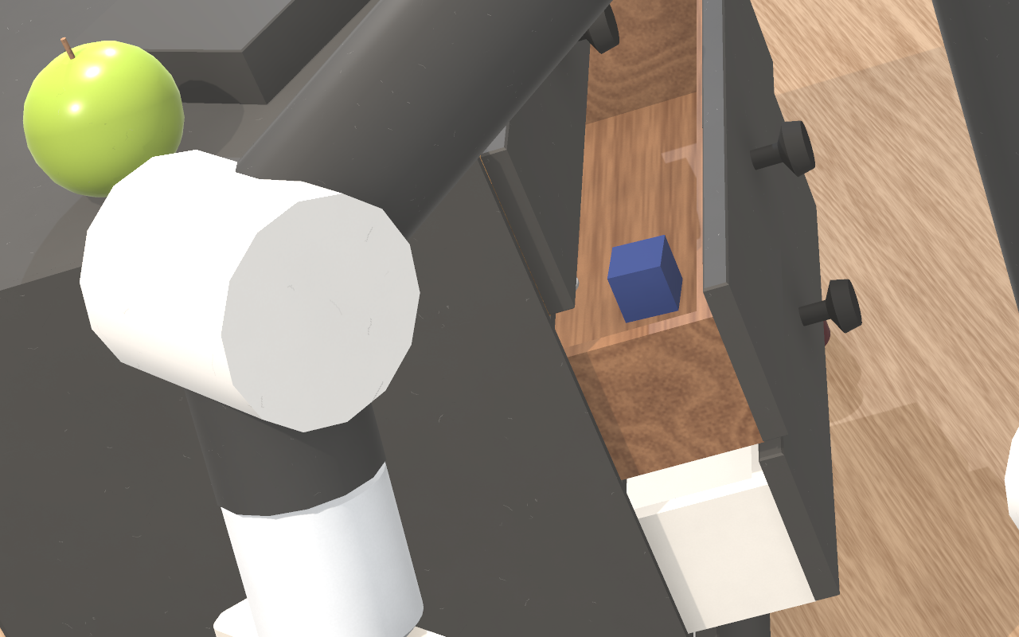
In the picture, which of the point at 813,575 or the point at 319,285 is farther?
the point at 813,575

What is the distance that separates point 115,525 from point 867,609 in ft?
1.323

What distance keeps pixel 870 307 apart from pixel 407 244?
835mm

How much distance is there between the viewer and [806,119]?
2013mm

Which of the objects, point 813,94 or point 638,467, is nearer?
point 638,467

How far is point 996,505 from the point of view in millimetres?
1620

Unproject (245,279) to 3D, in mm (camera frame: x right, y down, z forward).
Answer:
(-83, -12, 974)

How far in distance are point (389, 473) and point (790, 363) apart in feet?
0.693

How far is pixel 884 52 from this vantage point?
6.718 ft

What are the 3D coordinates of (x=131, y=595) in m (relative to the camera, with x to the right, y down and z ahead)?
(-0.177, 0.130, 1.452)

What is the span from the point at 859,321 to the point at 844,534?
149mm

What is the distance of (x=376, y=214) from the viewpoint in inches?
39.44

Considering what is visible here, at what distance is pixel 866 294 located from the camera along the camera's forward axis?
5.982ft

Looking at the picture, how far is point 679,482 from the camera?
5.106ft

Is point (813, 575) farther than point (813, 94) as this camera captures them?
No

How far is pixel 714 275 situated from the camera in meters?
1.355

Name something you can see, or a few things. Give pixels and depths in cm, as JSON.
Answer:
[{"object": "block", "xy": [645, 279], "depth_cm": 149.6}]

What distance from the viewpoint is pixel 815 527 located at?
4.678ft
